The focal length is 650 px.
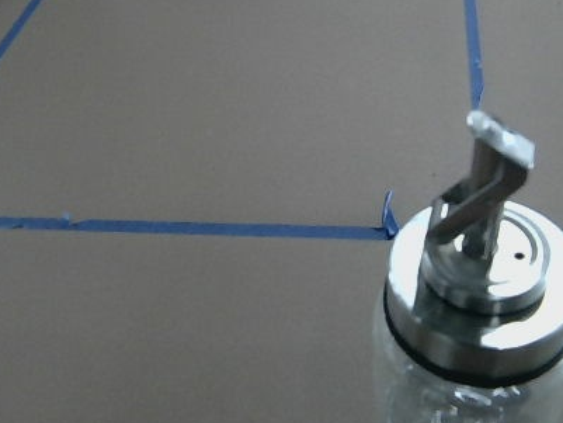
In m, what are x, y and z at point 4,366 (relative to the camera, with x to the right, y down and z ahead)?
(-0.146, 0.082, 0.356)

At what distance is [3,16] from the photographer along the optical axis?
60.8 centimetres

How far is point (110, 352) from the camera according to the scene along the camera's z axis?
0.355m

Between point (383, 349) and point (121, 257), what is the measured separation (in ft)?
0.832

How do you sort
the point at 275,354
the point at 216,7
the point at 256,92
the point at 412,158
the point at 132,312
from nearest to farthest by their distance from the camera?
the point at 275,354, the point at 132,312, the point at 412,158, the point at 256,92, the point at 216,7

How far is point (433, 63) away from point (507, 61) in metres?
0.058

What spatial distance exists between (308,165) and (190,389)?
0.173m

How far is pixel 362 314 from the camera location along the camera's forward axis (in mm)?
355

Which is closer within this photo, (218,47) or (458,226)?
(458,226)

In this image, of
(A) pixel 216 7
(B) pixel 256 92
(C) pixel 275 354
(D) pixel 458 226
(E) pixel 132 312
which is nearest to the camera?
(D) pixel 458 226

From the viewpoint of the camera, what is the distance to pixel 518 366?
0.155 m

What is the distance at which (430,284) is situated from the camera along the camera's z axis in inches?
6.32

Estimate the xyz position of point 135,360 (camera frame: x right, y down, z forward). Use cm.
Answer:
(-7.7, 7.9, 35.0)

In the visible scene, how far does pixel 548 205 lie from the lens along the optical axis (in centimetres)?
39.4

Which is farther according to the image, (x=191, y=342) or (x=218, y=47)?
(x=218, y=47)

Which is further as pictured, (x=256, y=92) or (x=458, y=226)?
(x=256, y=92)

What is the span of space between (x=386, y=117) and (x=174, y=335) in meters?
0.218

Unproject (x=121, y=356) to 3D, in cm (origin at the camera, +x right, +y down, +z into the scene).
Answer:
(-8.5, 7.7, 35.2)

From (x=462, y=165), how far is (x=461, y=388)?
28.1 cm

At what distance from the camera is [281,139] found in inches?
18.07

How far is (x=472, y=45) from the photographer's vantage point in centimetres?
51.5

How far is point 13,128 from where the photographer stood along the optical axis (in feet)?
1.626

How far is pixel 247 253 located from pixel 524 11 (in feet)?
1.096
